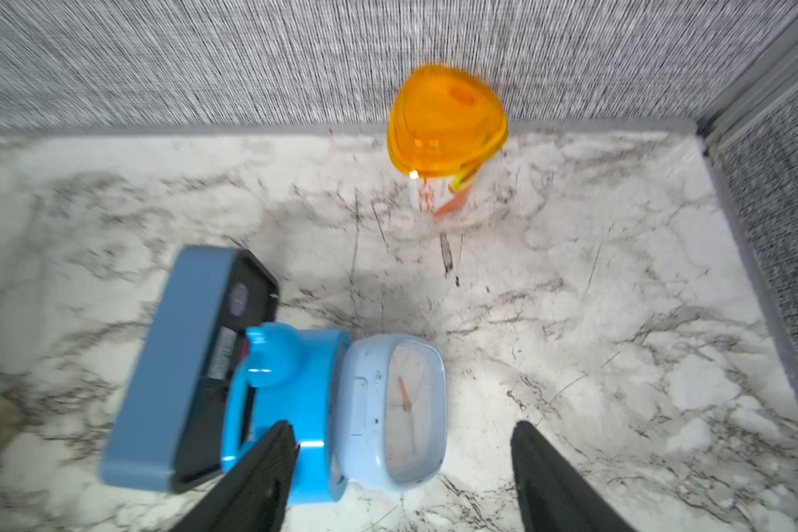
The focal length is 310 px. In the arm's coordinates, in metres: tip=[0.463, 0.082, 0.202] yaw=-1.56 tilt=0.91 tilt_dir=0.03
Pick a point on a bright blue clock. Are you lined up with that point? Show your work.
Bright blue clock: pixel (290, 376)
Where the gripper would land if it went straight down: (415, 434)
Offset right in the picture ≈ -0.072 m
Offset up in the picture ≈ 0.030 m
Picture right, in the arm's axes = (cos(yaw), sin(yaw)) = (cos(-1.56), sin(-1.56)) = (0.011, -1.000)
Picture up, in the arm's axes = (-sin(yaw), cos(yaw)) = (1.000, 0.011)
Move = offset right * picture right + offset up * picture up = -0.072 * (0.011, -1.000) + 0.030 * (1.000, 0.011) = (0.029, 0.072) m
Target = tip + move = (0.463, 0.082) + (0.029, 0.072) = (0.492, 0.154) m
Length of the move = sqrt(0.029^2 + 0.072^2) = 0.078 m
Lined up (within 0.02 m)? 0.078 >= 0.02, so no
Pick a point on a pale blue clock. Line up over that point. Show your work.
Pale blue clock: pixel (389, 405)
Where the gripper would land if it went straight down: (415, 434)
Offset right in the picture ≈ -0.016 m
Offset up in the picture ≈ 0.016 m
Picture right, in the arm's axes = (cos(yaw), sin(yaw)) = (cos(-1.56), sin(-1.56)) = (0.011, -1.000)
Picture up, in the arm's axes = (-sin(yaw), cos(yaw)) = (1.000, 0.011)
Move = offset right * picture right + offset up * picture up = -0.016 * (0.011, -1.000) + 0.016 * (1.000, 0.011) = (0.016, 0.016) m
Target = tip + move = (0.463, 0.082) + (0.016, 0.016) = (0.479, 0.098) m
Length of the move = sqrt(0.016^2 + 0.016^2) = 0.023 m
Lined up before the move (within 0.02 m)? 0.023 >= 0.02, so no
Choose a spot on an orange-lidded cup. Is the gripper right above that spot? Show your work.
Orange-lidded cup: pixel (445, 125)
Where the gripper would land if it went straight down: (415, 434)
Offset right in the picture ≈ 0.026 m
Offset up in the picture ≈ 0.203 m
Picture right, in the arm's axes = (cos(yaw), sin(yaw)) = (cos(-1.56), sin(-1.56)) = (0.011, -1.000)
Picture up, in the arm's axes = (-sin(yaw), cos(yaw)) = (1.000, 0.011)
Move = offset right * picture right + offset up * picture up = 0.026 * (0.011, -1.000) + 0.203 * (1.000, 0.011) = (0.203, -0.024) m
Target = tip + move = (0.463, 0.082) + (0.203, -0.024) = (0.666, 0.058) m
Length of the move = sqrt(0.203^2 + (-0.024)^2) = 0.204 m
Lined up (within 0.02 m)? 0.204 >= 0.02, so no
